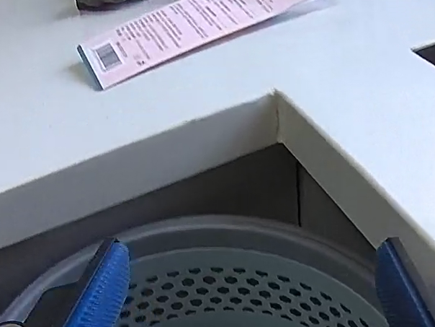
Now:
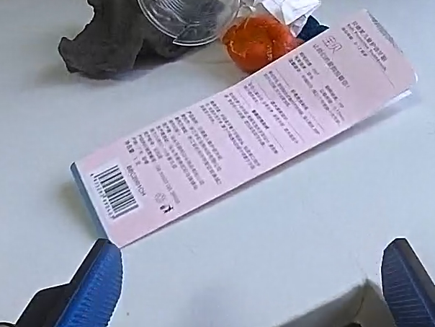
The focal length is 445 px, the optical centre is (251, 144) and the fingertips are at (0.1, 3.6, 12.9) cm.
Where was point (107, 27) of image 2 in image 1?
out of view
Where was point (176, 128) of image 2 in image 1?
[151, 19]
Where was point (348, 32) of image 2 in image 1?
out of view
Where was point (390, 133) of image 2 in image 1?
[311, 21]
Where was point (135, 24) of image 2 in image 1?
out of view
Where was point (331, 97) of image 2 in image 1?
out of view
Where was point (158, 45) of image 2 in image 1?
out of view
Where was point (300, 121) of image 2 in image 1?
[240, 11]
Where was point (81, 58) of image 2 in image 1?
out of view
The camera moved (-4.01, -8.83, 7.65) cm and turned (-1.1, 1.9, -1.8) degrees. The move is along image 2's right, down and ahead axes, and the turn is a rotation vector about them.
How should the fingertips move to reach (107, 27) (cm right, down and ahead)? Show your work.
In image 1: out of view, so can't triangulate
Estimated depth ≈ 30.6 cm
Right of the camera ≈ -10.6 cm
Down from the camera ≈ -8.5 cm
From the fingertips = (right, down, depth) − fingertips = (-10.6, -8.5, 30.6) − (0.1, 3.6, 12.9) = (-10.7, -12.1, 17.7) cm
If I closed now, would that point be between the fingertips? no
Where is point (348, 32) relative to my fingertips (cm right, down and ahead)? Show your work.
In image 1: out of view, so can't triangulate
Estimated depth ≈ 24.3 cm
Right of the camera ≈ 5.5 cm
Down from the camera ≈ -6.4 cm
From the fingertips = (right, down, depth) − fingertips = (5.5, -6.4, 24.3) − (0.1, 3.6, 12.9) = (5.4, -10.0, 11.4) cm
If I closed now, would that point be between the fingertips? no
